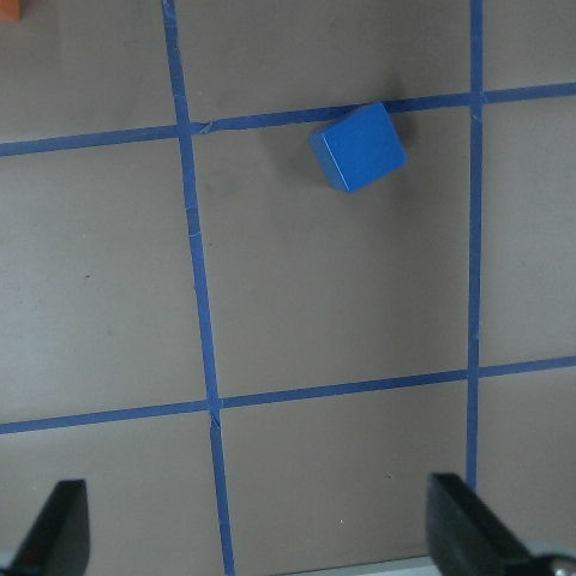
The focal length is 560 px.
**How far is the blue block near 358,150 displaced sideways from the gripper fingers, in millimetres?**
Something like 91 millimetres right.

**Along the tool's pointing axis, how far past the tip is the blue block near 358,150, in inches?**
I'd say 10.2 inches.

